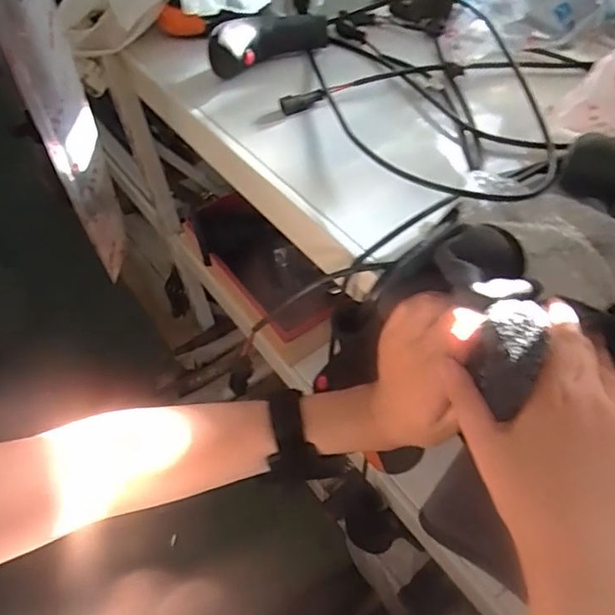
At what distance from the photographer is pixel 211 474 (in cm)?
40.6

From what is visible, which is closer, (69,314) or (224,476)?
(224,476)

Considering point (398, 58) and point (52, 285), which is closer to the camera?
point (398, 58)

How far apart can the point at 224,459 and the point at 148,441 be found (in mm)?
54

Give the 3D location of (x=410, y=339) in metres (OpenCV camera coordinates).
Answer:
(0.068, 0.021, 0.377)

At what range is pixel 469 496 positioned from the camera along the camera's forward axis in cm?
36.9

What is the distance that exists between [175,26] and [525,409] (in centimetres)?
54.6

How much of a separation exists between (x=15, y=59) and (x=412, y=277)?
354 millimetres

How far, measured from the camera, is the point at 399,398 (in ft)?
1.304

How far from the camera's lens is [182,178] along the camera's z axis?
1.007 meters

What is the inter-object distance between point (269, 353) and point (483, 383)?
18.46 inches

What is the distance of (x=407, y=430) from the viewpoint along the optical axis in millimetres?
397

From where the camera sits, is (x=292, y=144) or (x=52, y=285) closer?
(x=292, y=144)

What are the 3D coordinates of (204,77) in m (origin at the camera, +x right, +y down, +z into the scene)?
(-0.109, -0.245, 0.594)

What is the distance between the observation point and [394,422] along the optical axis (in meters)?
0.402

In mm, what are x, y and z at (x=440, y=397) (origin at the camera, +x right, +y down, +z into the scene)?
(85, 57, 365)

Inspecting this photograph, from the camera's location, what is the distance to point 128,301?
2314mm

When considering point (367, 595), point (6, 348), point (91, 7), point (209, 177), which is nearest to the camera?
point (91, 7)

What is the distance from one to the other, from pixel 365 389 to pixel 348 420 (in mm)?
31

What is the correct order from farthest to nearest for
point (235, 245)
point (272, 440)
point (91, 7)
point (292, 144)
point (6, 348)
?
point (6, 348) → point (235, 245) → point (91, 7) → point (292, 144) → point (272, 440)

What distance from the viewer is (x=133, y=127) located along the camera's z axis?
81.2cm

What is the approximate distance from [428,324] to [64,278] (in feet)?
7.067

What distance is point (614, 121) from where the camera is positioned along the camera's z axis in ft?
1.480
